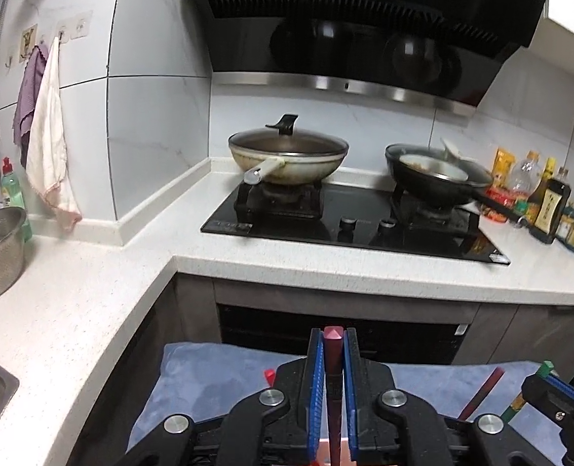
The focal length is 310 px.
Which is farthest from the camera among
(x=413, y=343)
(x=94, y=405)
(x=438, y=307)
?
(x=413, y=343)

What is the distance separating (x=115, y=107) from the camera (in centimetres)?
53.3

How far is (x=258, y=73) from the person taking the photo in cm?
91.8

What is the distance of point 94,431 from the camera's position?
0.322 metres

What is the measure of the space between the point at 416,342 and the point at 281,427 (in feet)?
2.297

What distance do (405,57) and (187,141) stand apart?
0.710m

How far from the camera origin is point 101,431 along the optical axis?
0.338 meters

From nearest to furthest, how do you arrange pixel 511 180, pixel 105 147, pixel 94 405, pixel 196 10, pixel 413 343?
pixel 94 405 → pixel 105 147 → pixel 413 343 → pixel 196 10 → pixel 511 180

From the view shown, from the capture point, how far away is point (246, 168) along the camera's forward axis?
0.762m

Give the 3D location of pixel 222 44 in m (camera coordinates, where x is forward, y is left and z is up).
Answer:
(0.830, 0.219, 0.585)

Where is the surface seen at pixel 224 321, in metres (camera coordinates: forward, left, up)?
(0.697, 0.150, -0.203)

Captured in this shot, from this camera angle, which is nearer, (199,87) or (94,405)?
(94,405)

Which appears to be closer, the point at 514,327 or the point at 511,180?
the point at 514,327

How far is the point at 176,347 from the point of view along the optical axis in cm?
47.9

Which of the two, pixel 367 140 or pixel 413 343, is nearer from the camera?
pixel 413 343

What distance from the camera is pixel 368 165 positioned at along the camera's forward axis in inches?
42.33

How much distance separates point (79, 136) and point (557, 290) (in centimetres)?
115.4

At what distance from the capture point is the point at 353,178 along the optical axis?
1.077 meters

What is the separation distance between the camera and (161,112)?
72.4cm

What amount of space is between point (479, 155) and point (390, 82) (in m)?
0.451

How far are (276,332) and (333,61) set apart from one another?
2.577 ft

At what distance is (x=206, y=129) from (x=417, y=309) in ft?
2.998

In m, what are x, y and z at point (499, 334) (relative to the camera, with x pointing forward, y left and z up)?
(0.627, -0.534, -0.255)
